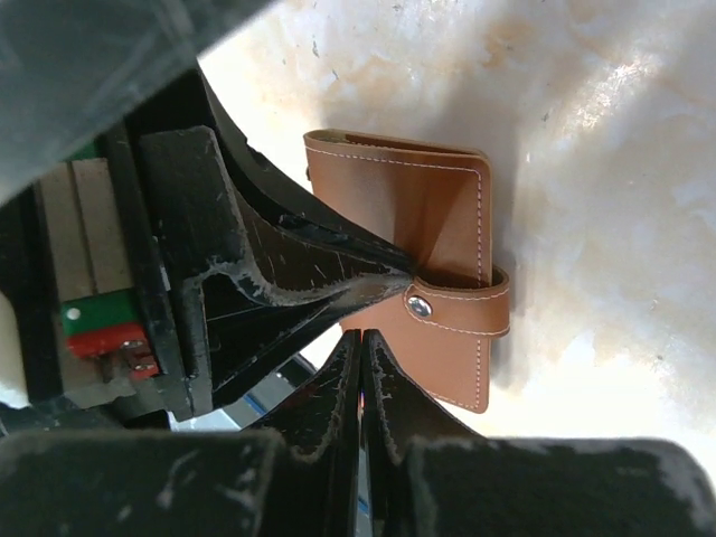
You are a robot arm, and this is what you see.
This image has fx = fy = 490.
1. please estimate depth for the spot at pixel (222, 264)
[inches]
2.5
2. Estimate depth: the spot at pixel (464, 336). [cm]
17.3
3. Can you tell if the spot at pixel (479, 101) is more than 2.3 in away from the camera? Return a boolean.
true
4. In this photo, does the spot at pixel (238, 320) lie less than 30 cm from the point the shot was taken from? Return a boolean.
true
